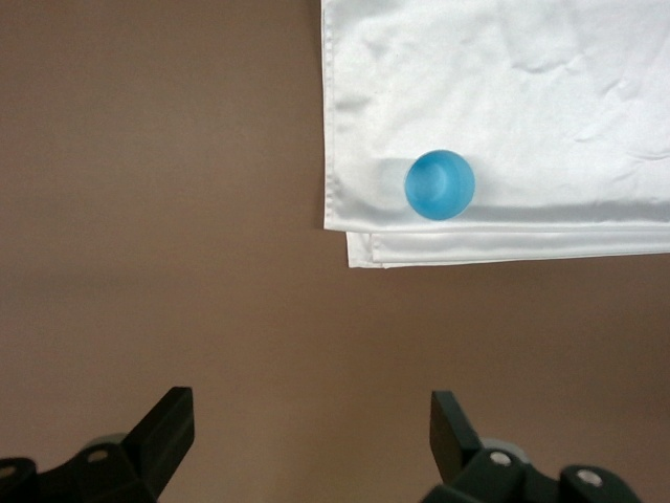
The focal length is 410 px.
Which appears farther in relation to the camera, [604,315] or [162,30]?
[604,315]

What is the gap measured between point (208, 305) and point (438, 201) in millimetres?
334

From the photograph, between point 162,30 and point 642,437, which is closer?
point 162,30

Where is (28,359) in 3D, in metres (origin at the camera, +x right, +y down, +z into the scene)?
(-0.448, 0.150, 0.582)

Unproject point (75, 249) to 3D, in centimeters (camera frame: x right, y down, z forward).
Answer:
(-35.6, -0.8, 54.5)

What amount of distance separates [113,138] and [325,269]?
31.8 centimetres

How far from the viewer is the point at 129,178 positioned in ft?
1.718

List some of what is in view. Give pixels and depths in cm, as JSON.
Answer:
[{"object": "blue cup", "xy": [440, 184], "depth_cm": 45.0}]

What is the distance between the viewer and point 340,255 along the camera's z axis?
539 millimetres

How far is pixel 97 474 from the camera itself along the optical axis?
0.097m

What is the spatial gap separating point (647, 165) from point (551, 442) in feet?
1.330

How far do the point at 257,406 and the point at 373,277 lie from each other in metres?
0.256

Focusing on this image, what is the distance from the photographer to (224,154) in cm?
51.4

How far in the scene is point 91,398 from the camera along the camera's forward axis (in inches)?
23.39

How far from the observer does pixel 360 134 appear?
501mm

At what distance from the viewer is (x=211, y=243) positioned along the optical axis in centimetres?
53.9

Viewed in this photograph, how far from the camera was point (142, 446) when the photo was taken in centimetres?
11.4

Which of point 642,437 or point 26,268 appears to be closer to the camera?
point 26,268
